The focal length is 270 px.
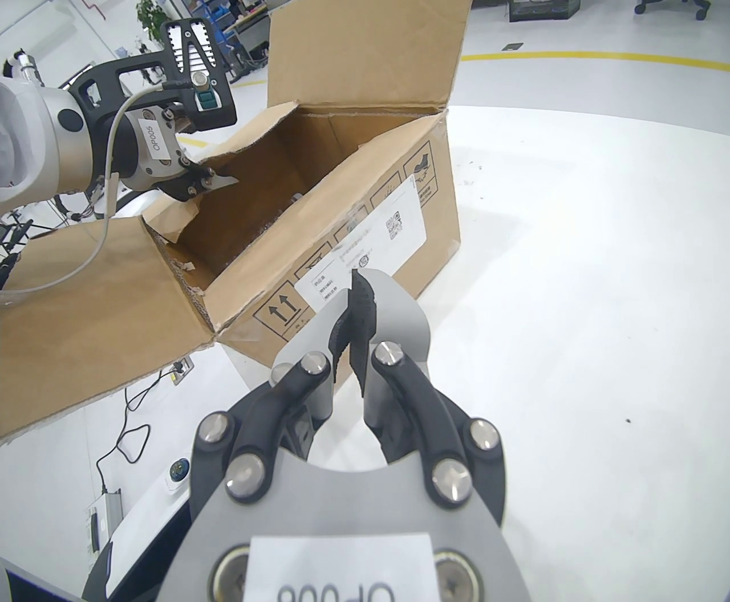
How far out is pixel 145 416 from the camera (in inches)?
46.09

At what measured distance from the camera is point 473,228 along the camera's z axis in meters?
0.34

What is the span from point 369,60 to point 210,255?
0.32 metres

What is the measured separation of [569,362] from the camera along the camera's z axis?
8.78 inches

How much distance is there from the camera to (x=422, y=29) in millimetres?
212

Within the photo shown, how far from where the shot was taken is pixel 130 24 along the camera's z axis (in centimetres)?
459.7

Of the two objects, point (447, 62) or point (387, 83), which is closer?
point (447, 62)

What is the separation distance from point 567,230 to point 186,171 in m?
0.40

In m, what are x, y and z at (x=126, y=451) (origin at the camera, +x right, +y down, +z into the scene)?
(-0.959, 0.687, 1.103)

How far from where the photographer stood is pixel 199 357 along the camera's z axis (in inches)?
49.19

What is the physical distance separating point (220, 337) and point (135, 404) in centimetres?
149.8

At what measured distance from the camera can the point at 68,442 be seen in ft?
4.18

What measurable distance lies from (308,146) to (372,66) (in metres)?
0.14

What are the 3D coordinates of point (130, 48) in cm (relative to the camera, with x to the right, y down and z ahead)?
(-426.1, -463.6, 478.6)

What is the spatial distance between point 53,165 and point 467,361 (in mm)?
368

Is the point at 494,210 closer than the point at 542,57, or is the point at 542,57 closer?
the point at 494,210

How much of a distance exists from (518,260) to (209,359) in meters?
1.29

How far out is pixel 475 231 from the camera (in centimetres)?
33.4

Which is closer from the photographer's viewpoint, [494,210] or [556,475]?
[556,475]

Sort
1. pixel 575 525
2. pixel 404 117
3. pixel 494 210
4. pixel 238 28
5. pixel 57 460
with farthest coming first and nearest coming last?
pixel 238 28, pixel 57 460, pixel 494 210, pixel 404 117, pixel 575 525

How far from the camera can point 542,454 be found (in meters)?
0.20

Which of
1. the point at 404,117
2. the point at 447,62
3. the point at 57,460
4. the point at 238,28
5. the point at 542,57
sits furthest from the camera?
the point at 238,28

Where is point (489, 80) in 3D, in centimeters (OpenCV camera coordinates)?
(88.4, -135.3, 167.6)
